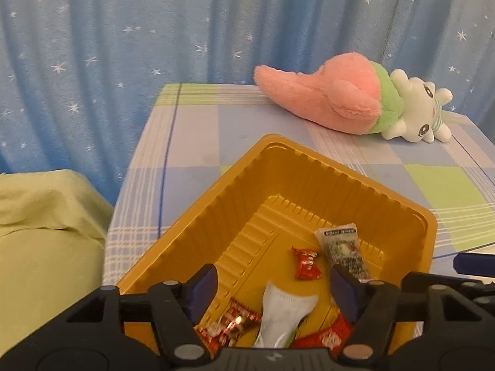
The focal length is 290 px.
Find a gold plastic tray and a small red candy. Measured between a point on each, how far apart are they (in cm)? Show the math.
Gold plastic tray: pixel (212, 202), depth ≈ 25.1 cm
Small red candy: pixel (307, 264), depth ≈ 27.3 cm
Gap across the image ≈ 10.5 cm
Depth gap = 27.3 − 25.1 = 2.2 cm
Straight-line distance = √(gap across the image² + depth gap²) = √(10.5² + 2.2²) = 10.7 cm
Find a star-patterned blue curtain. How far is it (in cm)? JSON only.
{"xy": [166, 13], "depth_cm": 45.7}
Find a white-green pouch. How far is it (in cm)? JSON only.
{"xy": [282, 314], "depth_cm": 22.8}
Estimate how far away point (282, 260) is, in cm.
29.1
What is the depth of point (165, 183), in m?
0.342
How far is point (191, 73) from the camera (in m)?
0.562
